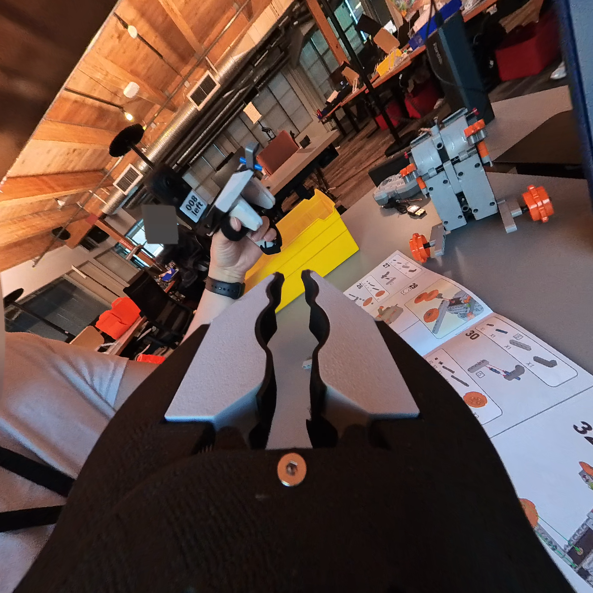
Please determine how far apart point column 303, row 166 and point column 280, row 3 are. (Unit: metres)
5.62 m.
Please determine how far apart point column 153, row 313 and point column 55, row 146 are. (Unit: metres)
4.13 m.
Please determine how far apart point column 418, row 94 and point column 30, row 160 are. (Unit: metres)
5.86 m.
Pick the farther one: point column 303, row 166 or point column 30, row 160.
Point column 30, row 160.
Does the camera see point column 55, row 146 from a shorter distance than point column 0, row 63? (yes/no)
No.
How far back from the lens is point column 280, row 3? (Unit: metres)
4.64 m.
